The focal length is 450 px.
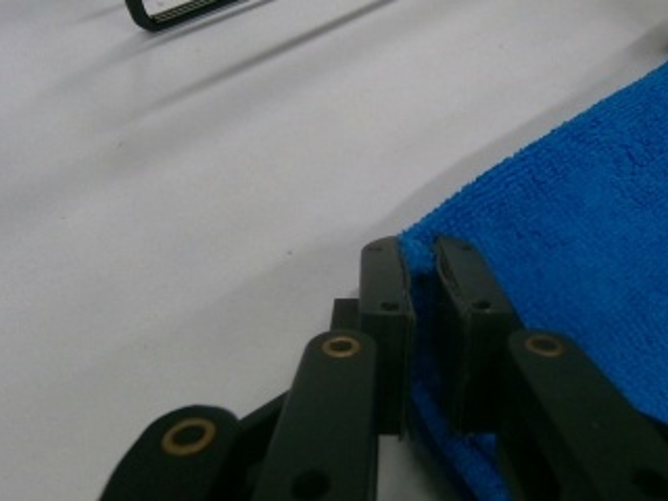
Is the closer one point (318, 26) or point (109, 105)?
point (109, 105)

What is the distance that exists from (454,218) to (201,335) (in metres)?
0.06

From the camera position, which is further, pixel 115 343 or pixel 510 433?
pixel 115 343

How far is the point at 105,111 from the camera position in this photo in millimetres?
128

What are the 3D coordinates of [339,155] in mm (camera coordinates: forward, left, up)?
(131, -2, 27)

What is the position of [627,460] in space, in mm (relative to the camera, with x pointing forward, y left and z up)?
(46, -32, -23)

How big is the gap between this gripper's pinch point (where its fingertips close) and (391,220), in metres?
0.02

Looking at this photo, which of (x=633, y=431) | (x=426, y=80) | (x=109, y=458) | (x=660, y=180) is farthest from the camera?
(x=426, y=80)

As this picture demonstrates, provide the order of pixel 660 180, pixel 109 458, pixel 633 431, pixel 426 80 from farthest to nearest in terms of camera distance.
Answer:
pixel 426 80 → pixel 660 180 → pixel 109 458 → pixel 633 431

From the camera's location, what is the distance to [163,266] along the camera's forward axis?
11.2cm

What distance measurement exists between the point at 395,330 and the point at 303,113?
0.276ft

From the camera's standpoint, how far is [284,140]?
0.429 feet

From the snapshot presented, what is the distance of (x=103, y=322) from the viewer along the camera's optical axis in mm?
105

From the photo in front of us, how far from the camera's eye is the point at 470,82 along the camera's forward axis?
15.0 cm

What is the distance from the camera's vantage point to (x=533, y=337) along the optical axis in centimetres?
6.7

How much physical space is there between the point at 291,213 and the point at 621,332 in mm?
84

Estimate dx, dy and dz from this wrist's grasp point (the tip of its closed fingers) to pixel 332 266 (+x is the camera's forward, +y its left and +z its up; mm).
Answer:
(4, 19, 4)

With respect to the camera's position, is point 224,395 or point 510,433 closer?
point 510,433

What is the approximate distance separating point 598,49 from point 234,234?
15.4cm

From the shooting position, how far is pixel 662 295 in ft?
0.32

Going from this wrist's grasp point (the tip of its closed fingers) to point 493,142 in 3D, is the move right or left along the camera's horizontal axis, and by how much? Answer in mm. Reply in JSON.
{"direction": "right", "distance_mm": 32}

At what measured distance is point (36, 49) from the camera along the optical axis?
134mm

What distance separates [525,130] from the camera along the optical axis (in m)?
0.14

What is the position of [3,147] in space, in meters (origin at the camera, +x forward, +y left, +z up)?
(0.120, 0.083, 0.026)

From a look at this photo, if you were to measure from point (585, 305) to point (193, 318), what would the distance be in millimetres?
89

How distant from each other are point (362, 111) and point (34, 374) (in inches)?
4.18

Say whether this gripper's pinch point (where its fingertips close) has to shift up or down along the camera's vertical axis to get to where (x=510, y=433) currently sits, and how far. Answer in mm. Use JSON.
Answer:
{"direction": "down", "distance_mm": 20}
